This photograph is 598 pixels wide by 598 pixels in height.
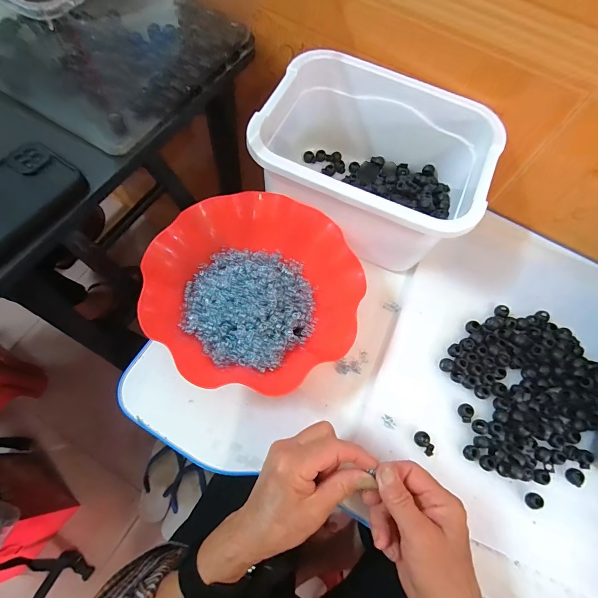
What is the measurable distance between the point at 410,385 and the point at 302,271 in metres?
0.184

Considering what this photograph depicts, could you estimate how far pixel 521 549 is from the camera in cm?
33.7

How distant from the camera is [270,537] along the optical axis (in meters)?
0.262

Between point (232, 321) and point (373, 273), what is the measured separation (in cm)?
20.2

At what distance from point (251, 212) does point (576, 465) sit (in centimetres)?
44.6

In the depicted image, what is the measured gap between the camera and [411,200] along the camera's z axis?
0.452m

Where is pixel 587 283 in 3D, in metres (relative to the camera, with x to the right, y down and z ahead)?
(0.370, -0.017, 0.471)

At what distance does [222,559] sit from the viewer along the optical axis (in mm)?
267

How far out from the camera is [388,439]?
0.364m

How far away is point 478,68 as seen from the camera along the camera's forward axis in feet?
1.397

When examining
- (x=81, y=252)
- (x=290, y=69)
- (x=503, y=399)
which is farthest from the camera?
(x=81, y=252)

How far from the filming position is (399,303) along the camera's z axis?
0.441 metres

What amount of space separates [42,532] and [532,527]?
1.081m

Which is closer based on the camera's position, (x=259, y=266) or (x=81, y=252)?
(x=259, y=266)

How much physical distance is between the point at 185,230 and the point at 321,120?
9.62 inches

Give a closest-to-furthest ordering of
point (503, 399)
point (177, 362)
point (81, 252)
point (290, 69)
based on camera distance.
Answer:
point (177, 362), point (503, 399), point (290, 69), point (81, 252)

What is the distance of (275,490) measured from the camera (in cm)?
27.2

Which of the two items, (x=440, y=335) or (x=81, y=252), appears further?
(x=81, y=252)

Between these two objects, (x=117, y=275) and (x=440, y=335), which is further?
(x=117, y=275)

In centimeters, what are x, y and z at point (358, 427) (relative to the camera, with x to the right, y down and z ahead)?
(6.5, 14.1, 37.2)

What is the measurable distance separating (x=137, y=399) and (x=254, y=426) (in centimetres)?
13.2

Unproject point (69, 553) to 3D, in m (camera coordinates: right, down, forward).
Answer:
(-0.568, 0.629, 0.786)

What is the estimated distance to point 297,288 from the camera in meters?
0.418
